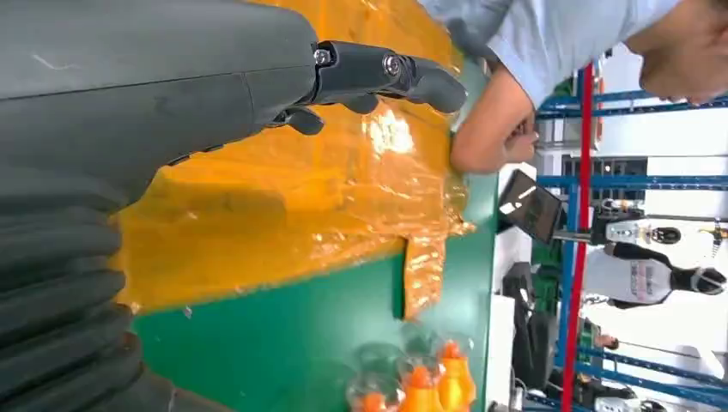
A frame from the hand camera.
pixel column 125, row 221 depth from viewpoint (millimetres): 205
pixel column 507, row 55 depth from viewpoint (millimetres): 517
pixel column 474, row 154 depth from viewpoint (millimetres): 571
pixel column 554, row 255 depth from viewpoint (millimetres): 2109
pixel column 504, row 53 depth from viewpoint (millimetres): 516
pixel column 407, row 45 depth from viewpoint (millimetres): 467
